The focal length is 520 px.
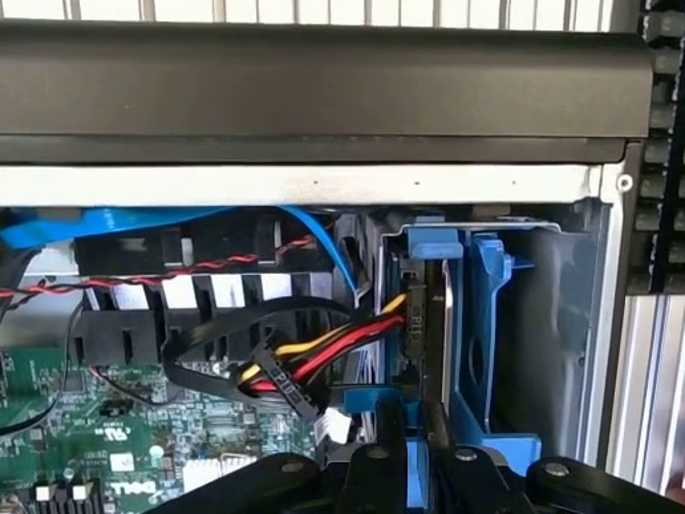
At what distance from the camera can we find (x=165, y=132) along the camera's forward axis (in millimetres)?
141

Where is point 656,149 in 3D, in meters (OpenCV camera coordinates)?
(0.177, -0.061, 0.285)

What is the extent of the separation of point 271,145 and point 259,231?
0.072m

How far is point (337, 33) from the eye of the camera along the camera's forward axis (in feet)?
0.470

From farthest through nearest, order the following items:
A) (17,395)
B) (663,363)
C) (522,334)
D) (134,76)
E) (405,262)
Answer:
(663,363), (17,395), (522,334), (405,262), (134,76)

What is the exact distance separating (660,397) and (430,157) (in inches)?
12.56

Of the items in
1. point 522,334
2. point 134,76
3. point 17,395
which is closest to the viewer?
point 134,76

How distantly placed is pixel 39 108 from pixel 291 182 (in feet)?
0.221

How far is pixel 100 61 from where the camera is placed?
0.138 meters

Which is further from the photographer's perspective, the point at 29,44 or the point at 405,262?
the point at 405,262

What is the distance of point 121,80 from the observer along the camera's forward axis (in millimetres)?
139

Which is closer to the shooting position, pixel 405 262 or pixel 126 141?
pixel 126 141

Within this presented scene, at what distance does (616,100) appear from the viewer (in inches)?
5.67

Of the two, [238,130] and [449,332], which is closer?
[238,130]

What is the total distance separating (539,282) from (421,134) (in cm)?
9.8

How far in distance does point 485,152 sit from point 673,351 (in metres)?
0.296

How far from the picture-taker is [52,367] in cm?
31.4

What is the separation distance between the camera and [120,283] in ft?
0.703

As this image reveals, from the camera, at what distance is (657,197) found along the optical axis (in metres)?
0.291

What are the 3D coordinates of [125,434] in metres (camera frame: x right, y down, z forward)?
(-0.133, 0.109, 0.324)

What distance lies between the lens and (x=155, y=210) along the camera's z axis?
0.515 feet

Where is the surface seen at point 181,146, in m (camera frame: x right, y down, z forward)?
(-0.043, -0.030, 0.143)

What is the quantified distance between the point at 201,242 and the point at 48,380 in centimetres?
17.5
